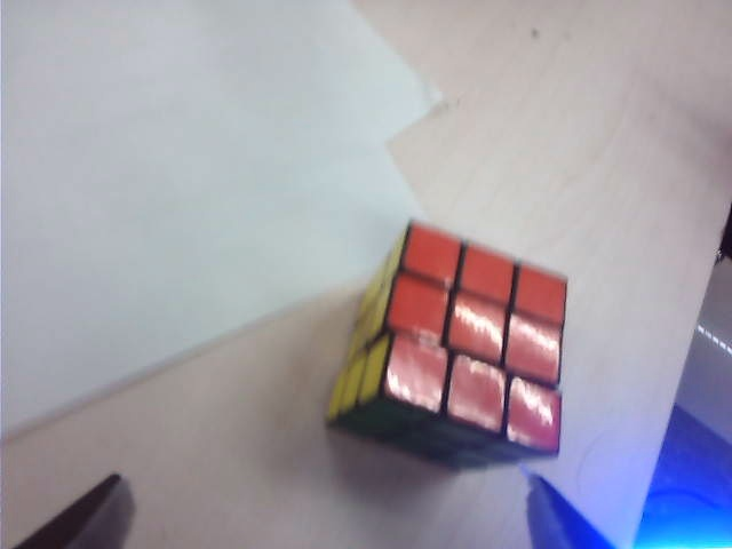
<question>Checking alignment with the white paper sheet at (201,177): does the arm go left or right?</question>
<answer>left</answer>
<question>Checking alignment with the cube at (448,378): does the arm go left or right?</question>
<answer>right</answer>
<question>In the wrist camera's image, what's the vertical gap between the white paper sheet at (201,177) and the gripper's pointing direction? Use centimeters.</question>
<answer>up 1.3 centimetres</answer>
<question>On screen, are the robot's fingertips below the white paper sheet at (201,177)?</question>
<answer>yes</answer>
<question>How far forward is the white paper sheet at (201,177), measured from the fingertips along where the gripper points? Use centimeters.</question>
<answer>approximately 13.5 centimetres</answer>
